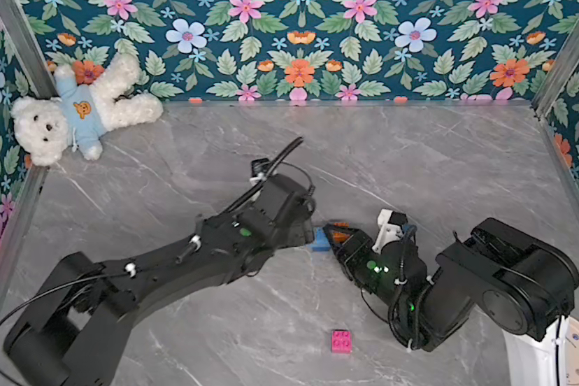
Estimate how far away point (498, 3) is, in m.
1.057
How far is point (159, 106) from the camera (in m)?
1.156
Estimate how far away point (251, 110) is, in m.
1.220
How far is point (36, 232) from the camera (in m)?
1.017
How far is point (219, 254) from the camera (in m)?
0.603
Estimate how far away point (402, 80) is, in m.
1.217
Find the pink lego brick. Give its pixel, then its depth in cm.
(342, 340), 85.8 cm
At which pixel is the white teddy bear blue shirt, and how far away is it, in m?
(75, 117), 1.099 m
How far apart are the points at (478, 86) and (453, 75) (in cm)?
7.9
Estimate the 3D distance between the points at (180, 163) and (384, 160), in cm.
44.7
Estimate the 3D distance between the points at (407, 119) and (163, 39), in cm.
58.9
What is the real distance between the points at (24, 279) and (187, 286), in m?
0.535
